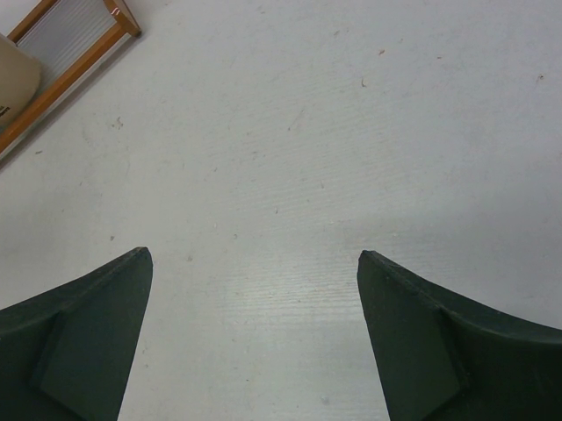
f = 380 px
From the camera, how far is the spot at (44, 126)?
It's roughly 44.6 cm from the lens.
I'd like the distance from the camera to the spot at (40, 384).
Close to 7.2 cm.
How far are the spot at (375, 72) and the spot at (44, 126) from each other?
Looks like 39.1 cm.
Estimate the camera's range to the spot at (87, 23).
Roughly 45.8 cm from the viewpoint.
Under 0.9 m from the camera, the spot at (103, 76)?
yes
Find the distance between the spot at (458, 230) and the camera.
Approximately 23.6 cm.
